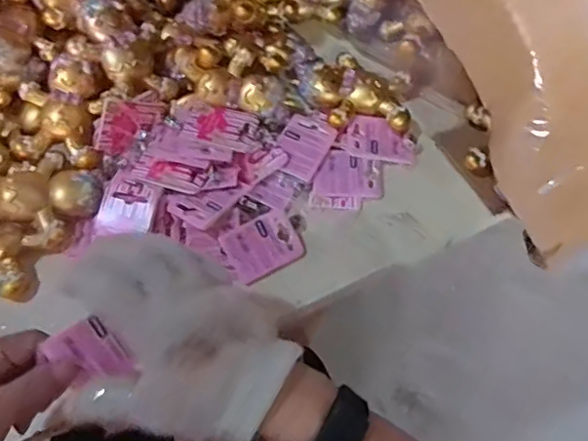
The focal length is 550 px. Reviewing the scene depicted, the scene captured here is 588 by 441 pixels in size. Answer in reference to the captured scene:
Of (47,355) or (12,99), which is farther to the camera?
(12,99)

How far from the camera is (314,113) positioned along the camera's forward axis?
1.801ft

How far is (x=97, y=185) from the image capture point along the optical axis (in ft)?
1.600

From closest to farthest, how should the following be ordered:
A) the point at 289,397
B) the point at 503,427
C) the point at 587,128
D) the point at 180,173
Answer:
the point at 289,397 < the point at 587,128 < the point at 180,173 < the point at 503,427

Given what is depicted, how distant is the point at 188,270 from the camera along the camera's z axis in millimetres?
338

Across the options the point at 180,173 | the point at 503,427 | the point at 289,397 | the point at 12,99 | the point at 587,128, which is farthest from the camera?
the point at 503,427

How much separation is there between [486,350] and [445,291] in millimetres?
159

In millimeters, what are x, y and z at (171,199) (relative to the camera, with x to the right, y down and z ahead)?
(-107, -18, 476)

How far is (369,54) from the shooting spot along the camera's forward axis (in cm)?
56.8

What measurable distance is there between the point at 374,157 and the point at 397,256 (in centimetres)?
9.3

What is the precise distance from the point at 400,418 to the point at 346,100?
0.889m

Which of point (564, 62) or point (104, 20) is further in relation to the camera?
point (104, 20)

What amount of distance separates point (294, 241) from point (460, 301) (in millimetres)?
821

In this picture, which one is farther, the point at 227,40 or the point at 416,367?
the point at 416,367

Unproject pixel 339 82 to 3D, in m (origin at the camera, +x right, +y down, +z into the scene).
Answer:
(0.043, -0.131, 0.518)

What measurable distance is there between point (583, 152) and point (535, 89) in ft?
0.199

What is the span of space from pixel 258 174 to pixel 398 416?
88.6 centimetres

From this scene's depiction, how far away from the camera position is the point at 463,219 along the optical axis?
0.487 metres

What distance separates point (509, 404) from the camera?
1.207 meters

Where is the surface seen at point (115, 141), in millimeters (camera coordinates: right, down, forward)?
(-159, -70, 488)

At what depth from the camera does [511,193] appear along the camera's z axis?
0.363m

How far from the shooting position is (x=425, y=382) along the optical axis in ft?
3.982

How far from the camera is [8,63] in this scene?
0.488 meters
